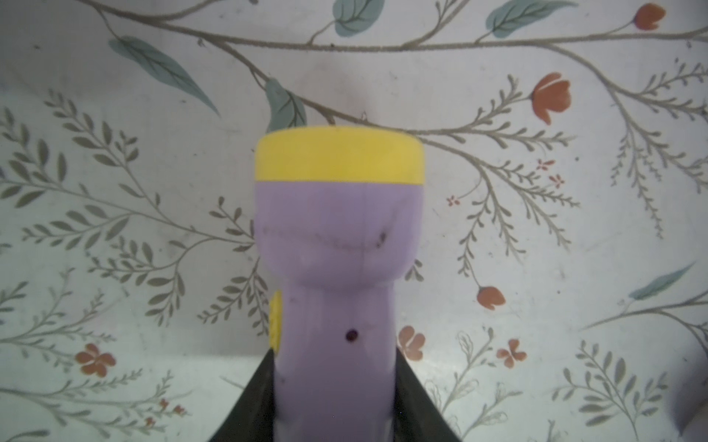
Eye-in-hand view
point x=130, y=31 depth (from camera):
0.087 meters
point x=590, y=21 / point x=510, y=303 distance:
0.101 meters
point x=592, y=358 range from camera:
0.106 meters
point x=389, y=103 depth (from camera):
0.091 meters
